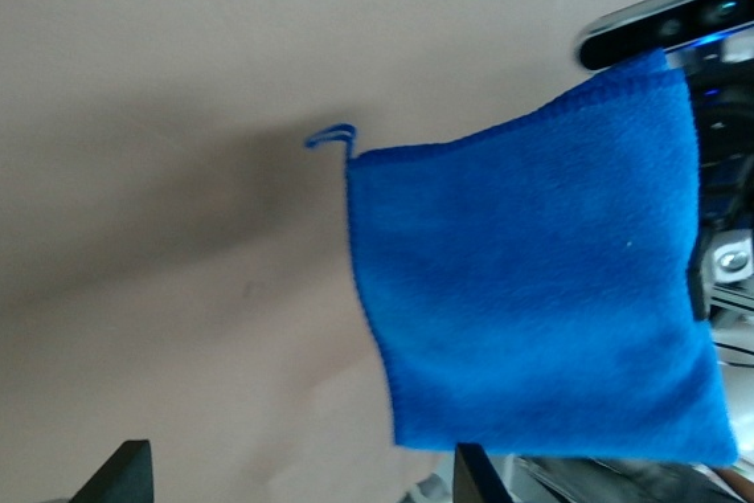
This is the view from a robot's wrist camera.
Question: Find the gripper displacement, left-right and up-down in the camera view, that aligns it with the blue cloth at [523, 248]. I need it in centimetres.
Answer: Right by 10.0 cm, up by 7.0 cm.

Question: Distance the end effector must still advance to come level with the blue cloth (centimetres)?
Answer: 8.8 cm.

